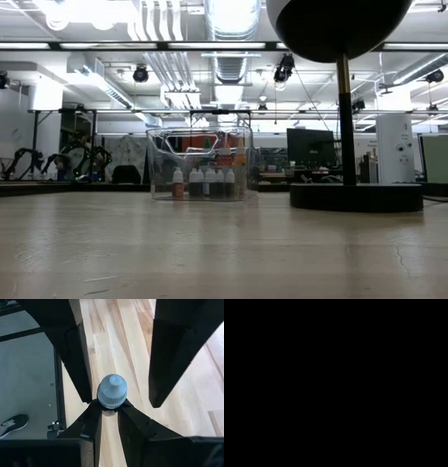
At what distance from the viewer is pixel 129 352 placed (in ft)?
1.326

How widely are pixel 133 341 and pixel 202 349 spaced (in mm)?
170

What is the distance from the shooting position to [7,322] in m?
1.606

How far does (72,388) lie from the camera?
38.5cm

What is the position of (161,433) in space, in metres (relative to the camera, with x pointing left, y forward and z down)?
(-0.020, 0.065, 0.021)

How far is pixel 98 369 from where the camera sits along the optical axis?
0.396 meters

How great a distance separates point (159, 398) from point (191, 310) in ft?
0.164

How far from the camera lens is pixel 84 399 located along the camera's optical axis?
92 mm

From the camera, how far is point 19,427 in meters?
1.190

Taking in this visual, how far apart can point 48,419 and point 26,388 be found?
380mm

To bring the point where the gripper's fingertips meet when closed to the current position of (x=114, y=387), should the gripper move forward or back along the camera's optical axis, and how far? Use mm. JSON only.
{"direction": "back", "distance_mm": 30}

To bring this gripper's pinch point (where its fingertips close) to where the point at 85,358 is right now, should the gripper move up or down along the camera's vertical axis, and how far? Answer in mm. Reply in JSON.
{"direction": "up", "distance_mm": 31}

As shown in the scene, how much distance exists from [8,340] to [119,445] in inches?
68.59

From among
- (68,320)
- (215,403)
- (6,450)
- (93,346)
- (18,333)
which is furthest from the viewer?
(18,333)

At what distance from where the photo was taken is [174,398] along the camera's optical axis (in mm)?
363

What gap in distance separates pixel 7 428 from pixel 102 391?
1382 millimetres

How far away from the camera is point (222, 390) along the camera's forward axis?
361 millimetres

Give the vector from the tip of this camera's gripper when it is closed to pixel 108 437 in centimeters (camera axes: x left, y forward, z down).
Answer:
(0.9, 23.4, 10.6)

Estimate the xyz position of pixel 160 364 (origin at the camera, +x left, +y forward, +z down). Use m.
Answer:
(-0.027, 0.089, -0.010)

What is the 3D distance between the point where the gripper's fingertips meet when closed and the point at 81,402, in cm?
27.4

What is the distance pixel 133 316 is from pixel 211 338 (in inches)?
8.10

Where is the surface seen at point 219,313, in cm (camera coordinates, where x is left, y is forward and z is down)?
(-4.4, 6.6, -2.9)

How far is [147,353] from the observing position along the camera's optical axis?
1.313 feet

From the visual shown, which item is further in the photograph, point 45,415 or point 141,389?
point 45,415

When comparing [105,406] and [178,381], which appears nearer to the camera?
[105,406]

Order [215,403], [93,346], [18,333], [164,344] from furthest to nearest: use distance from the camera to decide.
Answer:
[18,333] > [93,346] > [215,403] > [164,344]

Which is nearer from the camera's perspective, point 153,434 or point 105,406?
point 153,434
